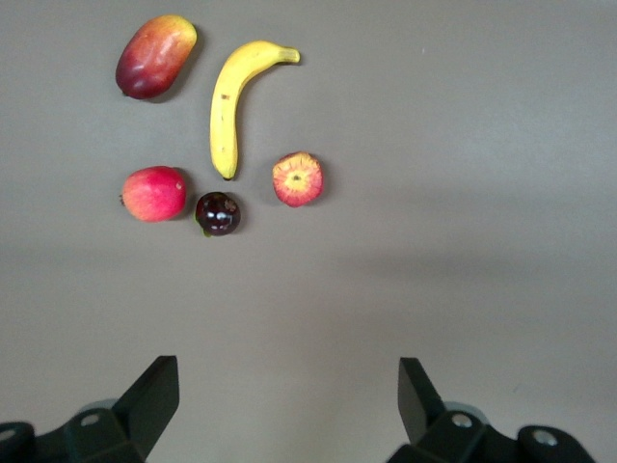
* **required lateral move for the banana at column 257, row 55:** left
